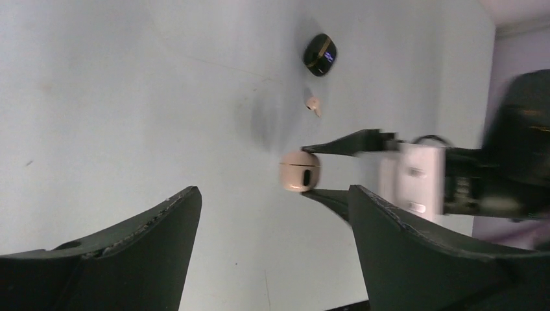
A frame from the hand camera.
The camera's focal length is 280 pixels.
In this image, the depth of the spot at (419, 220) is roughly 10 centimetres.
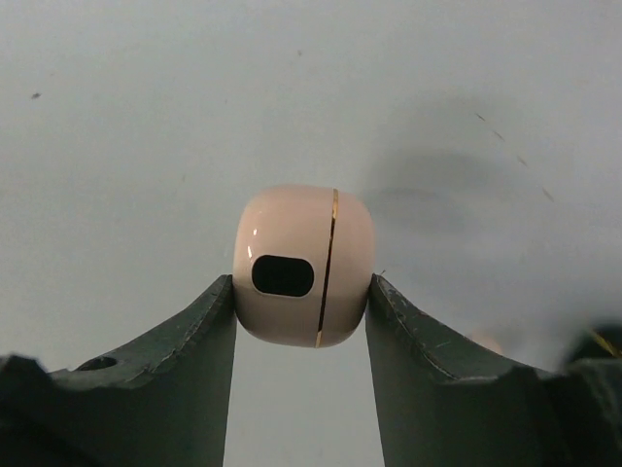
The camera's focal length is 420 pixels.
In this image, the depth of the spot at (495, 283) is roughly 19 centimetres.
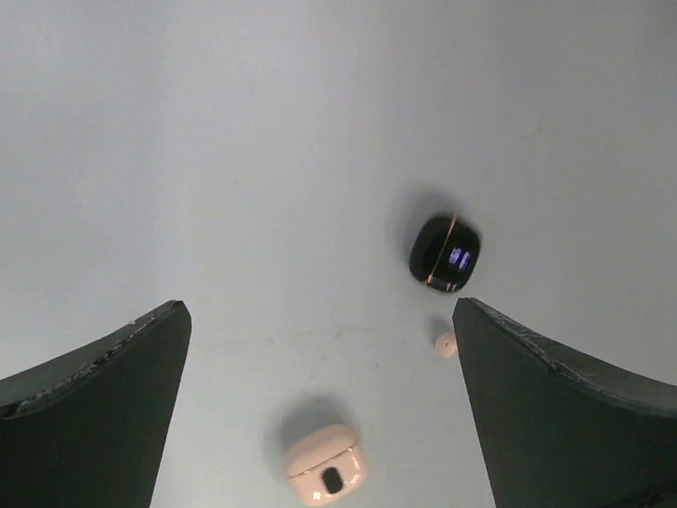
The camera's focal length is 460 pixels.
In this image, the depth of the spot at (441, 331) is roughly 33 centimetres.
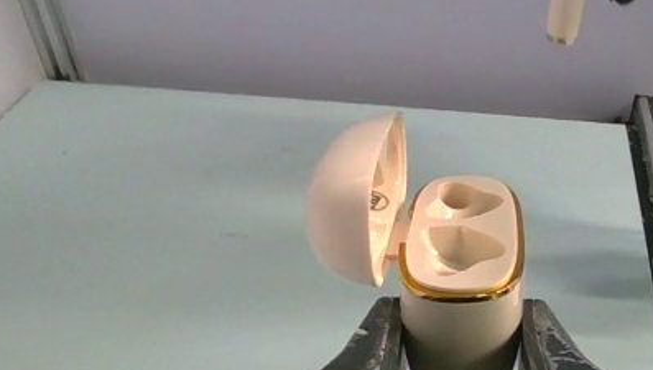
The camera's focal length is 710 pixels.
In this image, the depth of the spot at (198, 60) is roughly 95 centimetres.
